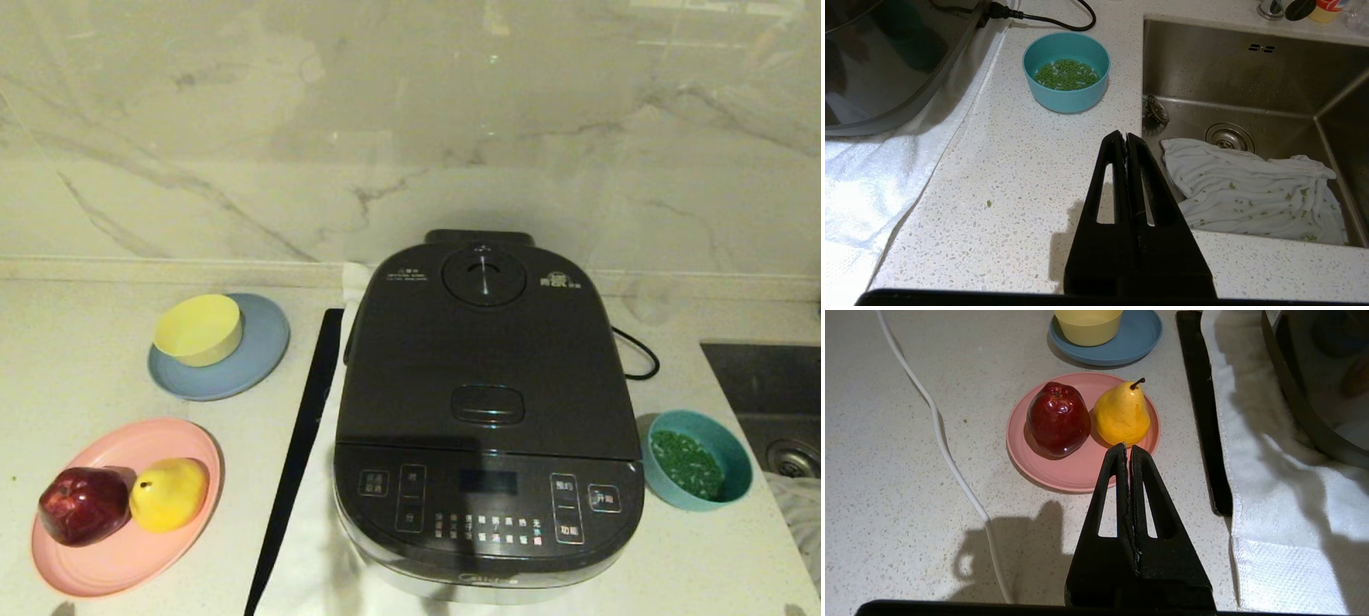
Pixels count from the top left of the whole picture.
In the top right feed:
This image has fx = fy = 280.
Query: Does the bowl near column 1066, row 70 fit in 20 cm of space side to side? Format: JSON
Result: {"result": true}
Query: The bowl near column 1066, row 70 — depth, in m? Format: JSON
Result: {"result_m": 0.378}
